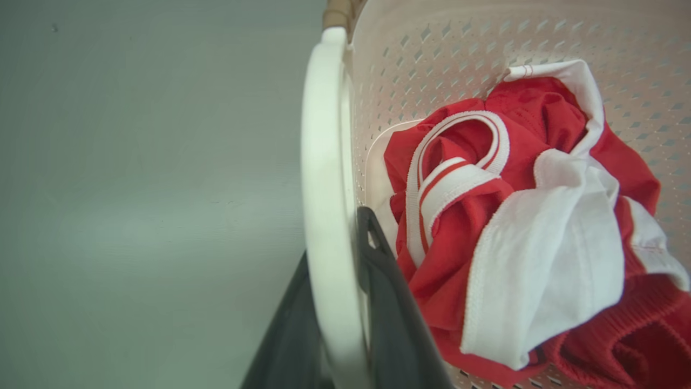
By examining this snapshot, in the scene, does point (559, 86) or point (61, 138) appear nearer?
point (559, 86)

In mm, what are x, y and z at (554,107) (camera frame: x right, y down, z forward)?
(148, -71, 180)

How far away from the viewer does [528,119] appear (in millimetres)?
179

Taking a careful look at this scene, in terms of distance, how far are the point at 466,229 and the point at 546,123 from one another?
0.12 m

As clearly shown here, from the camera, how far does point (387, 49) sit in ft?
0.51

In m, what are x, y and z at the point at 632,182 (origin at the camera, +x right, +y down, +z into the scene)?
(0.186, -0.016, 0.161)

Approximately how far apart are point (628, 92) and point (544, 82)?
0.223 ft

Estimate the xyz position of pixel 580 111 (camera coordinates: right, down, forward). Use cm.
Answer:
(17.1, -7.0, 18.3)

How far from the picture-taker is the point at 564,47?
17.7cm

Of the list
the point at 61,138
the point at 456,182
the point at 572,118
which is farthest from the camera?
the point at 61,138

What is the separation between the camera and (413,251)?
152 mm

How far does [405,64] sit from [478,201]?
0.10 metres

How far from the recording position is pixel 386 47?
155mm

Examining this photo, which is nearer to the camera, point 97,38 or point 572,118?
point 572,118

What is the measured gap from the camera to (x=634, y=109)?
189 mm

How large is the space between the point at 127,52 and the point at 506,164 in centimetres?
43.5

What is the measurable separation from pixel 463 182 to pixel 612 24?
0.521 feet

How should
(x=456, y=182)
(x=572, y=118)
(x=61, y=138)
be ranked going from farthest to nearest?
(x=61, y=138) → (x=572, y=118) → (x=456, y=182)

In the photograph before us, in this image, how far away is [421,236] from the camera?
0.476 ft

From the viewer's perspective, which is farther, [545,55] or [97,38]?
[97,38]

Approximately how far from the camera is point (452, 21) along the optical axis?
0.16m

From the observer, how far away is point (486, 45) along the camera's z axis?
175 mm

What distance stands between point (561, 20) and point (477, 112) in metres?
0.09
